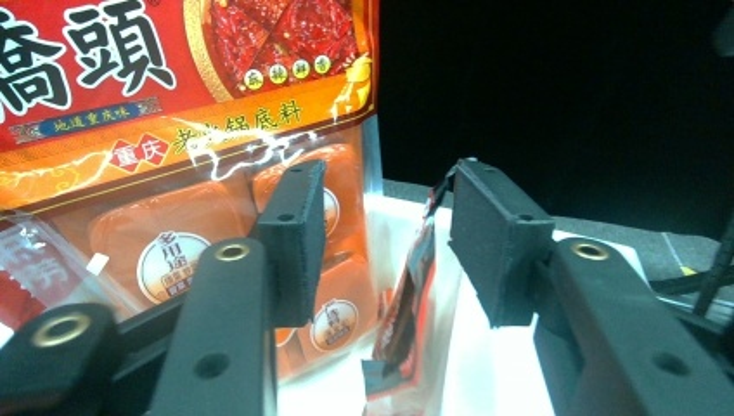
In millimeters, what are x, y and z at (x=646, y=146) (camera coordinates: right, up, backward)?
(681, 151, -908)

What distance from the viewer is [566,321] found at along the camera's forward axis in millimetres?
72

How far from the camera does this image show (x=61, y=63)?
0.133 metres

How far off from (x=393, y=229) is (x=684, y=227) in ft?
3.753

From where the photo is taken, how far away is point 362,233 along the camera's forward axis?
9.27 inches

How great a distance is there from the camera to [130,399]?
0.064 meters

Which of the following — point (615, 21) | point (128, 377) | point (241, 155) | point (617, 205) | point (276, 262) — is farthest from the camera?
point (617, 205)

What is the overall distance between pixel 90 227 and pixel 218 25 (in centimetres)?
9.8

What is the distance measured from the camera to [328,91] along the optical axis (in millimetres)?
188

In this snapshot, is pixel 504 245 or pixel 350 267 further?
pixel 350 267

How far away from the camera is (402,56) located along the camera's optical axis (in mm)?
950

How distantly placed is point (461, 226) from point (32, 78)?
15.4 cm

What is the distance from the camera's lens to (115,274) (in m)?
0.159

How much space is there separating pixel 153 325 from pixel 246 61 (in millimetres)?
128

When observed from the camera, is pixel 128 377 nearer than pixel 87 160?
Yes

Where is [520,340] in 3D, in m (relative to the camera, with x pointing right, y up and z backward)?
(0.116, -0.100, -0.284)

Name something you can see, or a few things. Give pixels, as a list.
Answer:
- small sachet [407,304]

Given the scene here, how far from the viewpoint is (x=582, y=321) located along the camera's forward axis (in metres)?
0.062
